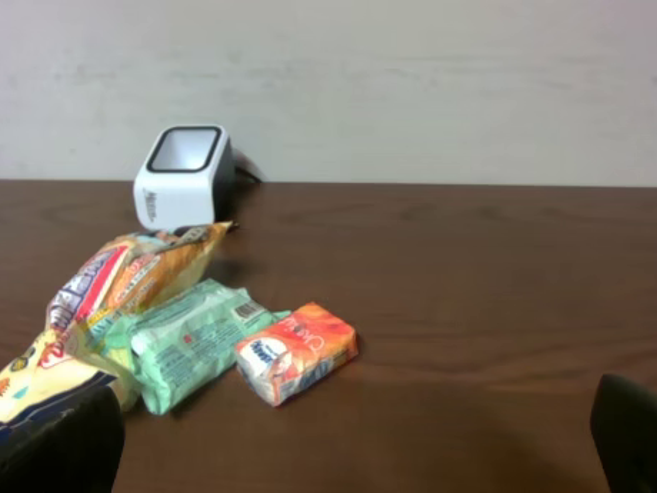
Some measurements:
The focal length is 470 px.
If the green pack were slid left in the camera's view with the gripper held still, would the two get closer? no
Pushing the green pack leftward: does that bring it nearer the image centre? no
